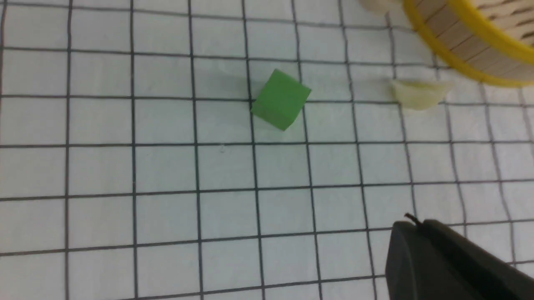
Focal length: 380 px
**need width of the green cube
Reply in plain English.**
Approximately 3.6 cm.

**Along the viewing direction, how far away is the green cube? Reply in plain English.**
It's about 31.0 cm away.

